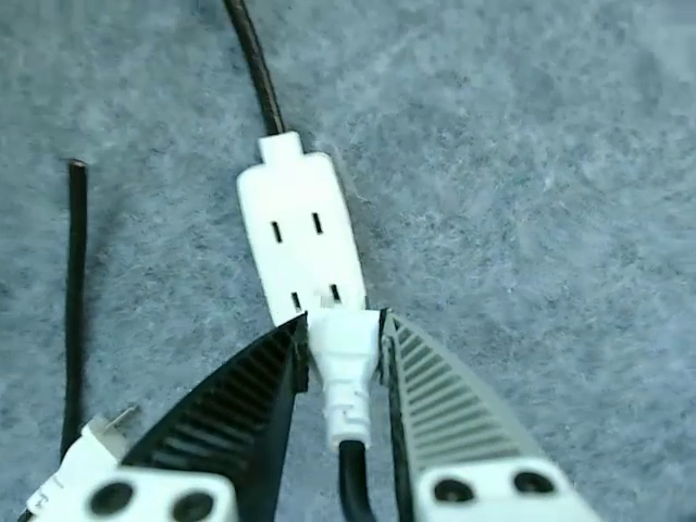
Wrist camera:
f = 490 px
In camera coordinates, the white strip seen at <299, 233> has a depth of 6 in.
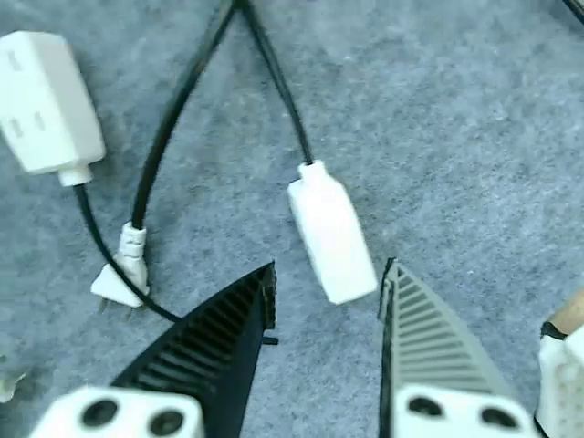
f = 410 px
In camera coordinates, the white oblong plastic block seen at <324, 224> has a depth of 6 in.
